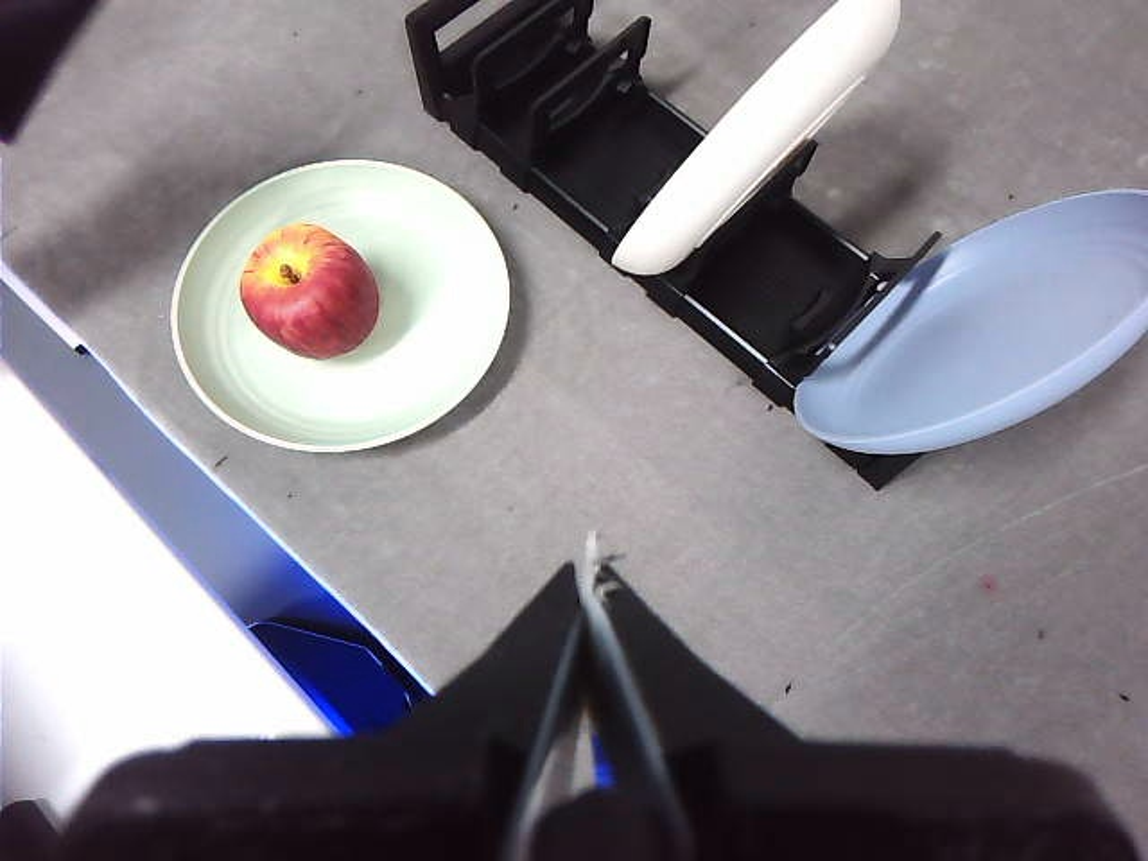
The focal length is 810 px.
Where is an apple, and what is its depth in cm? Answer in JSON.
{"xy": [309, 293], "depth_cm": 44.2}
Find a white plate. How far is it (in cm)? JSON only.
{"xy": [754, 135], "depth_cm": 35.1}
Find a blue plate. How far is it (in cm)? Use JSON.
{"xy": [987, 330], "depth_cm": 44.0}
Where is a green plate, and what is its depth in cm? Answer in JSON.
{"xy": [422, 289], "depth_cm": 51.9}
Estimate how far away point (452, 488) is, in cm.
47.6
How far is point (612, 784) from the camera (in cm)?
9.9
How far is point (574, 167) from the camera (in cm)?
55.1
